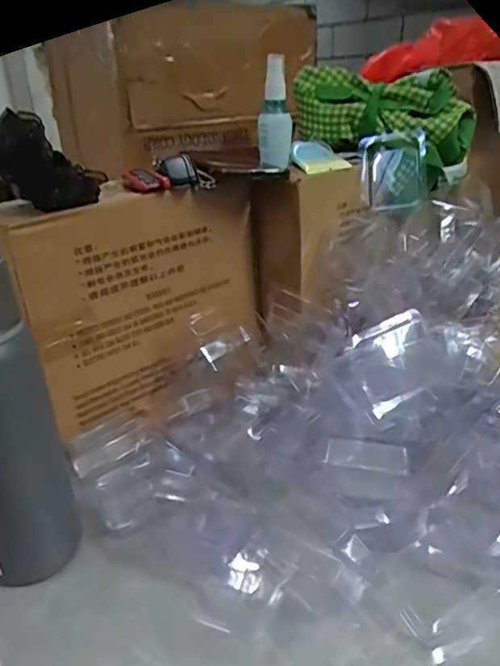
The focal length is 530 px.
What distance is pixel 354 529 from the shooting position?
1.494 ft

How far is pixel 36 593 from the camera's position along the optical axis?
0.443 m

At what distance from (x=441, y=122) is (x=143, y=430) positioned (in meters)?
0.488

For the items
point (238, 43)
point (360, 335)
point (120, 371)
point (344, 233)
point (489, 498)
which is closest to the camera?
point (489, 498)

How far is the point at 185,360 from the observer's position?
0.619 meters

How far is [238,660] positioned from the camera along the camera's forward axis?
0.377 metres

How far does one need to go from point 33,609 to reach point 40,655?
0.045 metres

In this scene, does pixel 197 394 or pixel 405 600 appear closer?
pixel 405 600

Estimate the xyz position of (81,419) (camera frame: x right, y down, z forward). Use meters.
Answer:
(-0.179, 0.092, 0.559)

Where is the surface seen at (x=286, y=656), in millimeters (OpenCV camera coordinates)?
(26, 232, 378)

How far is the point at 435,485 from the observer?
18.28 inches

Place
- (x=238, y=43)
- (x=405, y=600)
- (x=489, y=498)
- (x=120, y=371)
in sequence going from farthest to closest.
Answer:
1. (x=238, y=43)
2. (x=120, y=371)
3. (x=489, y=498)
4. (x=405, y=600)

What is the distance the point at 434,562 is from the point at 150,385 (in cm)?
34.1

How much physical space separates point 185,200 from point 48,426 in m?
0.265

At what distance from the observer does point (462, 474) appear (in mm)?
460

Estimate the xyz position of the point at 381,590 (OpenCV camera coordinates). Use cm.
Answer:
(10.3, 20.3, 41.4)

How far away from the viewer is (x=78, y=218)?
1.606 feet

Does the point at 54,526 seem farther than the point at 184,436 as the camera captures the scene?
No

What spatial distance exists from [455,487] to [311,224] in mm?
307

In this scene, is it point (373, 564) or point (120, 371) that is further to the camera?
point (120, 371)

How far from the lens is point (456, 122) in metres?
0.614

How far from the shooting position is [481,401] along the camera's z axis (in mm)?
469

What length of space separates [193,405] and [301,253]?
210 mm
